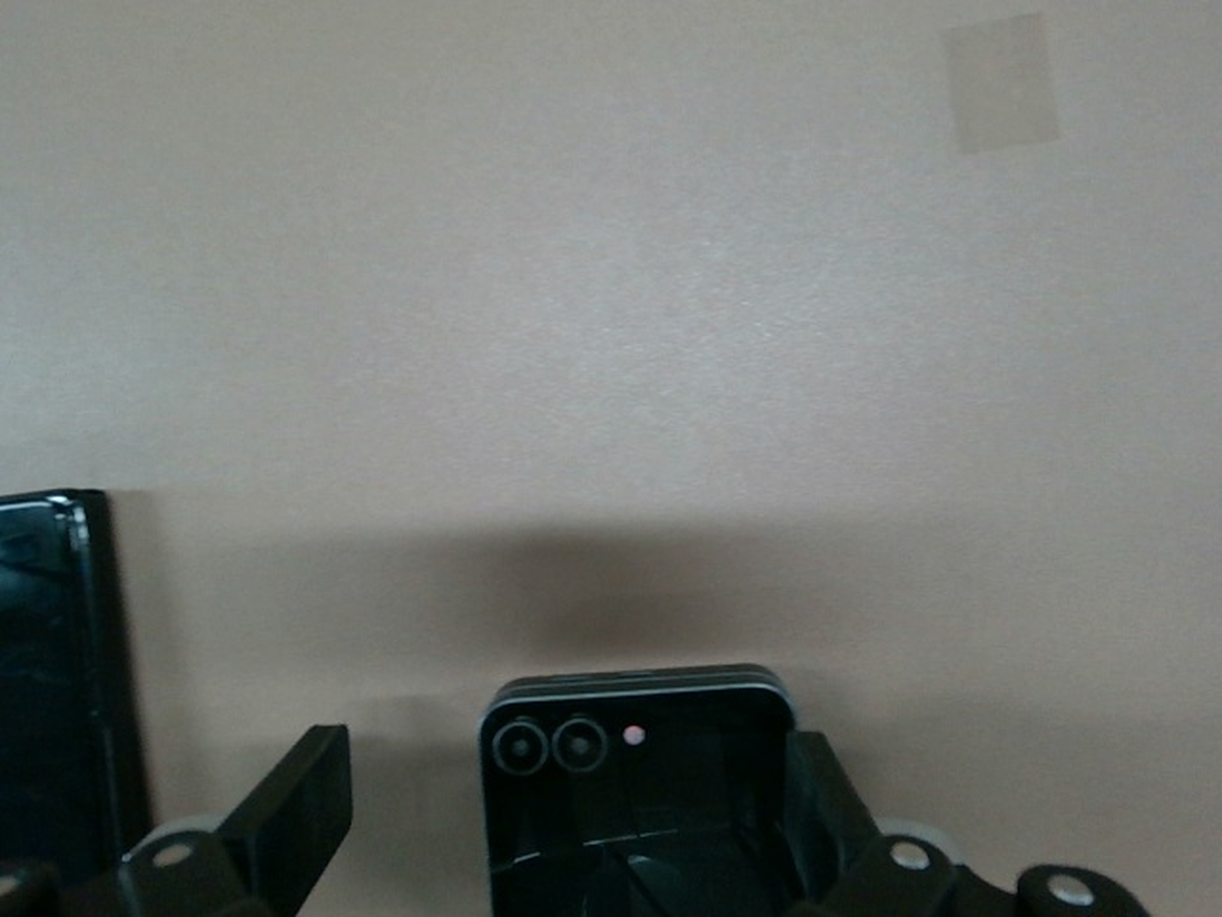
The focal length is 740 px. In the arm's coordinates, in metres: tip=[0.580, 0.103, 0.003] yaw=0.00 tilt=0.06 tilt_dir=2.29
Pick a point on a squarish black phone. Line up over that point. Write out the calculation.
Squarish black phone: at (638, 774)
Spot straight below the gripper: (570, 746)
Offset right in the image ≈ 0.015 m
Offset up in the image ≈ -0.006 m
Image right, in the arm's axes = (cos(yaw), sin(yaw)) = (cos(0.00), sin(0.00)) = (1.000, 0.000)
Image up, in the arm's axes = (-sin(yaw), cos(yaw)) = (0.000, 1.000)
Move = offset right · image right + offset up · image up = 0.015 · (1.000, 0.000) + (-0.006) · (0.000, 1.000) = (0.015, -0.006) m
New position = tip + move = (0.580, 0.103) + (0.015, -0.006) = (0.595, 0.097) m
Distance to move = √(0.015² + (-0.006)²) = 0.016 m
Lined up to begin with (within 0.02 m)? 0.016 < 0.02, so yes
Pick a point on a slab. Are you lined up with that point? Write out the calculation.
Slab: at (50, 669)
Spot straight below the gripper: (570, 746)
Offset right in the image ≈ -0.120 m
Offset up in the image ≈ 0.017 m
Image right, in the arm's axes = (cos(yaw), sin(yaw)) = (cos(0.00), sin(0.00)) = (1.000, 0.000)
Image up, in the arm's axes = (-sin(yaw), cos(yaw)) = (0.000, 1.000)
Move = offset right · image right + offset up · image up = -0.120 · (1.000, 0.000) + 0.017 · (0.000, 1.000) = (-0.120, 0.017) m
New position = tip + move = (0.580, 0.103) + (-0.120, 0.017) = (0.460, 0.120) m
Distance to move = √((-0.120)² + 0.017²) = 0.121 m
Lined up (within 0.02 m)? 0.121 ≥ 0.02, so no
